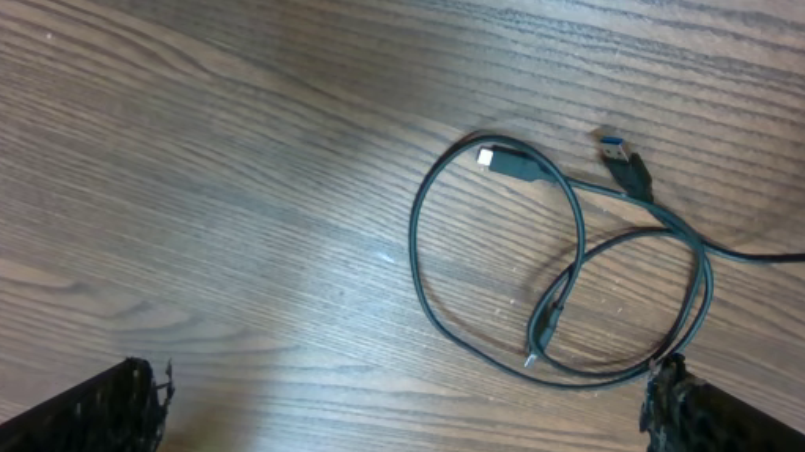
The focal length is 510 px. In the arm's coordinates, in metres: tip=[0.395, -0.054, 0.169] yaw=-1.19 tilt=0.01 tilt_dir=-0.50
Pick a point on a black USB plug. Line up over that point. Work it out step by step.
Black USB plug: pixel (626, 167)
Where the gripper would land: (405, 123)
Offset right in the picture: about 0.113 m
Offset up in the picture: about -0.022 m
Picture right, in the arm's axes = (cos(yaw), sin(yaw)) = (cos(-1.19), sin(-1.19)) = (0.372, -0.928)
Picture up, in the arm's axes = (-sin(yaw), cos(yaw)) = (0.928, 0.372)
Move = offset right * picture right + offset up * picture up = 0.113 * (0.372, -0.928) + (-0.022) * (0.928, 0.372) = (0.022, -0.113) m
Target = tip + move = (0.395, -0.054) + (0.022, -0.113) = (0.417, -0.167) m
Length of the move = sqrt(0.022^2 + (-0.113)^2) = 0.115 m
Lined up before moving (within 0.02 m)? 0.115 >= 0.02, so no
